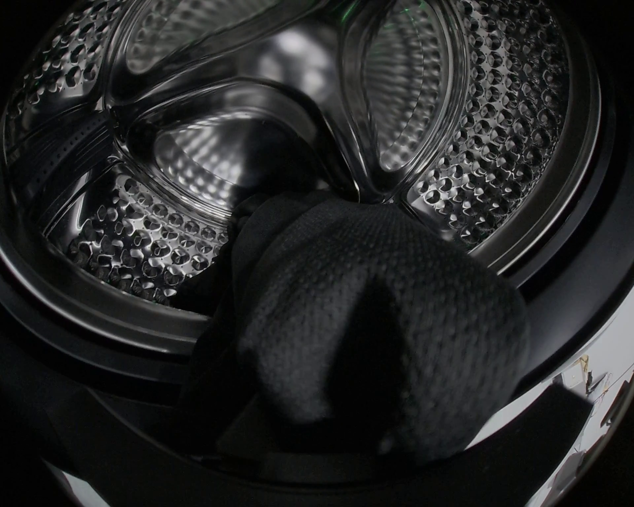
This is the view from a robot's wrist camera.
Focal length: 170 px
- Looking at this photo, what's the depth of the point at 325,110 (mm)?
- 161 millimetres.
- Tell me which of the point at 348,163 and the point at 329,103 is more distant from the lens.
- It would be the point at 348,163.
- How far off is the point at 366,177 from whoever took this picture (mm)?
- About 257 millimetres from the camera.
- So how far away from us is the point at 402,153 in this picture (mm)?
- I'd say 243 millimetres.
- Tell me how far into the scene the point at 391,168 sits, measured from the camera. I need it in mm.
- Its depth is about 260 millimetres.
